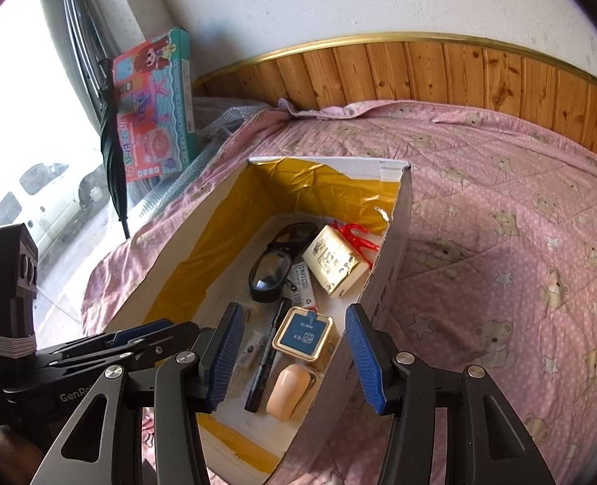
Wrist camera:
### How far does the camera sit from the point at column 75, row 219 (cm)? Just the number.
262.1

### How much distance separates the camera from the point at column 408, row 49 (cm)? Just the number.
39.5

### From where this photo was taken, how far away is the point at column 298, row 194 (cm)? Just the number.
34.2

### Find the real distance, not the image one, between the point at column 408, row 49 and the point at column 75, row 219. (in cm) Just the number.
417.8

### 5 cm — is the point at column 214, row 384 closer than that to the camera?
no

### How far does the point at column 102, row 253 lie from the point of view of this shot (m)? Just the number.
0.533

